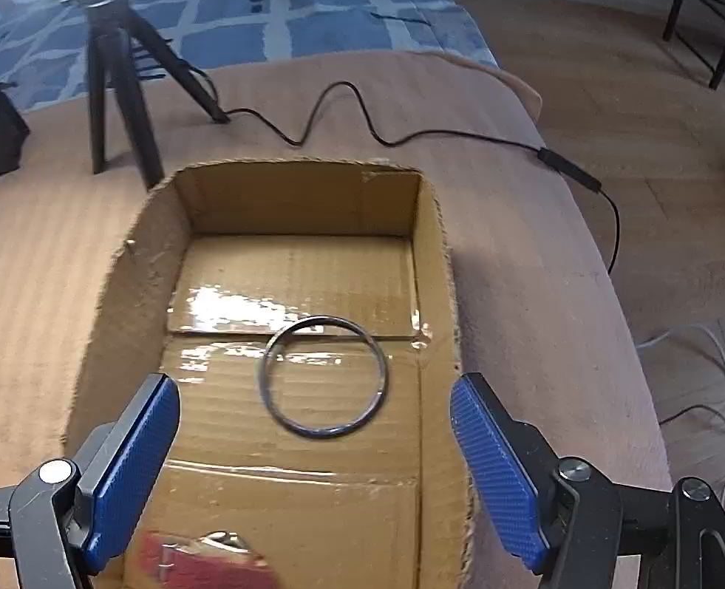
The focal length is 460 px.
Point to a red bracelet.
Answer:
(210, 571)

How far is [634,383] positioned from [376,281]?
0.192 m

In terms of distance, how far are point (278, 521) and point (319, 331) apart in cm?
11.3

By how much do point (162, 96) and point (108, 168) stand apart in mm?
112

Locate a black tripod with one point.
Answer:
(124,93)

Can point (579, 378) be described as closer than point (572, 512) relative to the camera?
No

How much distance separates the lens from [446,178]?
35.0 centimetres

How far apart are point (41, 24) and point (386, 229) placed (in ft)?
2.821

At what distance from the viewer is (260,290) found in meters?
0.282

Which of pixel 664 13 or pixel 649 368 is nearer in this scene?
pixel 649 368

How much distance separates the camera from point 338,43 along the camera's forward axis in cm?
48.2

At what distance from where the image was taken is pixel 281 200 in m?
0.285

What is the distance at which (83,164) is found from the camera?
0.362 metres

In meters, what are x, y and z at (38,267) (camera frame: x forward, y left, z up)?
(0.298, 0.260, 0.018)

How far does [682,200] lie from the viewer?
795mm

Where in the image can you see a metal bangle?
(325, 377)

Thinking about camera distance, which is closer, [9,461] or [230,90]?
[9,461]

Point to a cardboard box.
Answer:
[447, 287]

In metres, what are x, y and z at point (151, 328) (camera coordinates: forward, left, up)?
(0.251, 0.125, -0.022)

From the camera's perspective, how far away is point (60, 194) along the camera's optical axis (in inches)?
13.46

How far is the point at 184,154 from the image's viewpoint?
0.366 meters
